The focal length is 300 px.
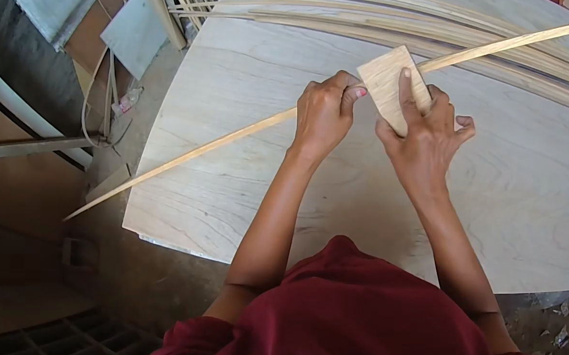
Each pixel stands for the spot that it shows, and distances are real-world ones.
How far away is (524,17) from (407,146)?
3.195 ft

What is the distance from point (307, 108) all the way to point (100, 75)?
5.932 ft

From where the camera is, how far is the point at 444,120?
0.28m

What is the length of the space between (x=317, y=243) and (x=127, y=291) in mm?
1300

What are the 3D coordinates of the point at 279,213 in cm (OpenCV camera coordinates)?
(-0.6, 4.3, 35.3)

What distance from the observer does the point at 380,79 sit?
0.31 meters

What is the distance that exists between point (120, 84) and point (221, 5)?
116.3 centimetres

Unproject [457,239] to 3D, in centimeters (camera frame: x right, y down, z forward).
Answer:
(19.9, 7.7, 30.0)

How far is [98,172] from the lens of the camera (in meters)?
1.60

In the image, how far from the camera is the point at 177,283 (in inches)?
52.63

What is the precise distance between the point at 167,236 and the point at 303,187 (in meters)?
0.42

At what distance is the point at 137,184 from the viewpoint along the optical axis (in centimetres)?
67.2

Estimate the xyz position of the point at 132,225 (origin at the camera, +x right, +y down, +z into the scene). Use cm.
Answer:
(-37.5, 11.6, 64.8)

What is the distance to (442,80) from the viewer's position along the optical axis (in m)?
0.67

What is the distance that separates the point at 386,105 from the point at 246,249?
24.1 centimetres

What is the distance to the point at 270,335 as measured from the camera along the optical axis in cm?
21.6

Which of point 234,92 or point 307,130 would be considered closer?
point 307,130

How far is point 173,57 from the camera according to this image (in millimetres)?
1751

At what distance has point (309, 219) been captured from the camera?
608 mm
